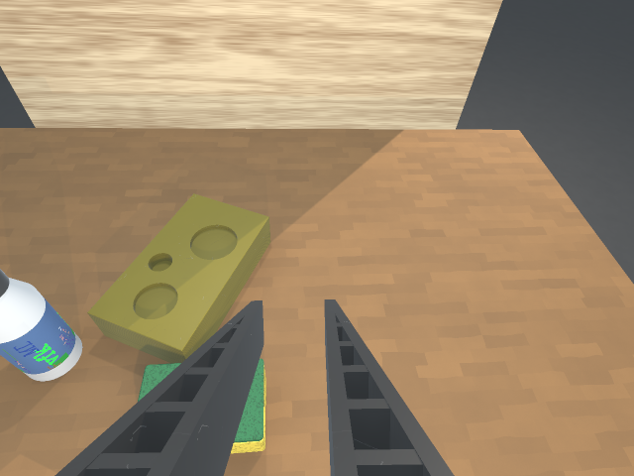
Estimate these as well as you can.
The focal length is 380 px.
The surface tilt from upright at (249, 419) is 90 deg.
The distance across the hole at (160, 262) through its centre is 2.2 cm.
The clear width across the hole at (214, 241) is 4.6 cm.
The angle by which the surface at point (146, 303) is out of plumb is 90 deg.
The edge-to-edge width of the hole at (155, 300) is 3.7 cm.
